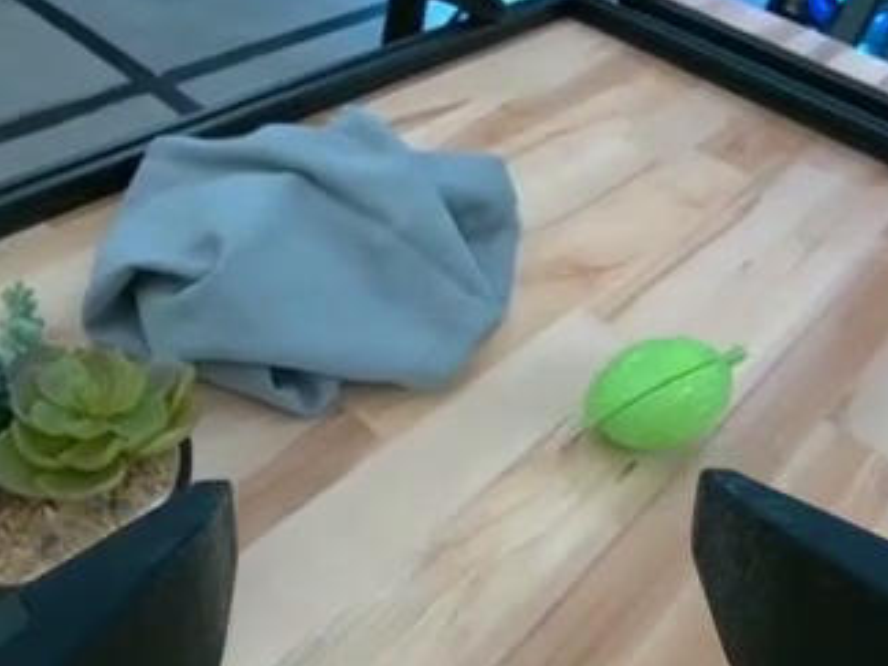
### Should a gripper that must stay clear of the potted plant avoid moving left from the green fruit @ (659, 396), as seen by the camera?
Yes.

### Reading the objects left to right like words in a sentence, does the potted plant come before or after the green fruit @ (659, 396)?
Before.

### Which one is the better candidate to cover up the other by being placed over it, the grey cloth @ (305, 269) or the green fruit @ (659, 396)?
The grey cloth.

